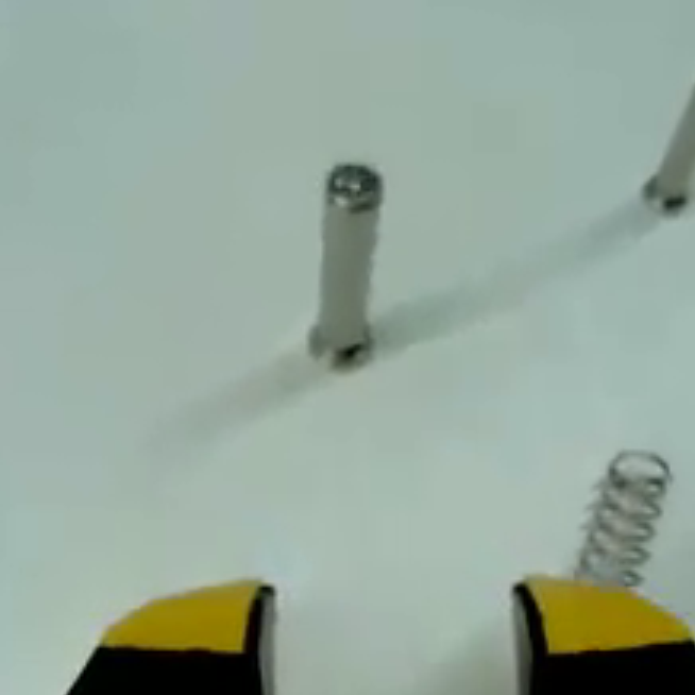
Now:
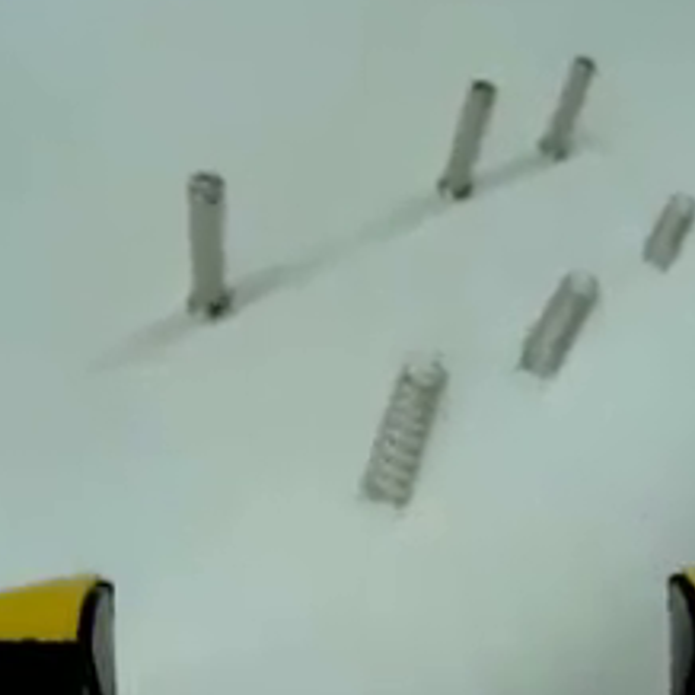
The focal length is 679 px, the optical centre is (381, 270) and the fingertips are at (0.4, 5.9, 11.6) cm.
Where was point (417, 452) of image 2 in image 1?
[637, 574]
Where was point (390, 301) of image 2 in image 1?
[583, 352]
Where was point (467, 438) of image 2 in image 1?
[688, 563]
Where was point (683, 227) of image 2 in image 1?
out of view
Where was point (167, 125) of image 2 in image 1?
[300, 105]
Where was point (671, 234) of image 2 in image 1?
out of view
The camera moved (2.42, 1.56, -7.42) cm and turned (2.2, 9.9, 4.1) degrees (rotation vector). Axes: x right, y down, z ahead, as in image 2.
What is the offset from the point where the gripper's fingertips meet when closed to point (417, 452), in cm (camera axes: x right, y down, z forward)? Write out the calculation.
Match in image 1: (637, 574)
Lens distortion: too large to triangulate
Estimated depth: about 21.5 cm
Right of the camera = (x - centre x) * depth / focal length = (417 - 381) * 21.5 / 679 = 1.1 cm
Down from the camera = (y - centre y) * depth / focal length = (452 - 270) * 21.5 / 679 = 5.8 cm
Offset = (right, down, depth) - fingertips = (1.1, 5.8, 21.5) - (0.4, 5.9, 11.6) = (0.7, -0.1, 9.9) cm
Is that point where the fingertips would close? no
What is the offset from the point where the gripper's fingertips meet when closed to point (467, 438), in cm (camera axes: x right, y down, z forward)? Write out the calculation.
Match in image 1: (688, 563)
Lens distortion: too large to triangulate
Estimated depth: about 22.4 cm
Right of the camera: about 2.9 cm
Down from the camera: about 5.7 cm
Offset = (right, down, depth) - fingertips = (2.9, 5.7, 22.4) - (0.4, 5.9, 11.6) = (2.5, -0.2, 10.8) cm
Is that point where the fingertips would close? no
